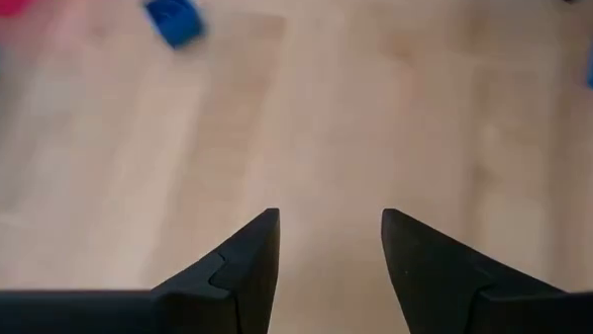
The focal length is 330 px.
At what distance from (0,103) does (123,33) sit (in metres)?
0.110

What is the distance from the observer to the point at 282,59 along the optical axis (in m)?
0.240

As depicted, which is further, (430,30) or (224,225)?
(430,30)

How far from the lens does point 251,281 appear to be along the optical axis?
7.0 cm

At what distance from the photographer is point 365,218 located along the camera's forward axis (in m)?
0.204

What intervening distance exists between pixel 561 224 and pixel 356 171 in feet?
0.408

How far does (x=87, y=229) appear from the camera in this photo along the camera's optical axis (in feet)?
0.724

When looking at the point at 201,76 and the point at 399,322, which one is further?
the point at 201,76

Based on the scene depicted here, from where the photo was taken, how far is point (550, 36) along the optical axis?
8.79 inches

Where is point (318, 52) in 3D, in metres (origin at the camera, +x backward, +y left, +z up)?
(-0.239, -0.016, 0.083)

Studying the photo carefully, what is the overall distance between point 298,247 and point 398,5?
0.189 m

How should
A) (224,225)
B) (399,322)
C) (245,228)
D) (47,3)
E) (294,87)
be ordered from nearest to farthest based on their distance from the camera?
(245,228) < (399,322) < (224,225) < (294,87) < (47,3)

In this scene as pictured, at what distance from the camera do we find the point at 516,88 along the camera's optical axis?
0.708 feet

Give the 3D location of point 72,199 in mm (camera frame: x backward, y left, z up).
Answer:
(-228, 157, -23)

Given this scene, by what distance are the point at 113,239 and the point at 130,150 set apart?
6.2cm

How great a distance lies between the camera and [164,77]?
0.811 feet

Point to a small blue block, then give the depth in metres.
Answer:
(175, 14), 0.236 metres

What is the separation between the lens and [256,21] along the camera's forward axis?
0.252 meters
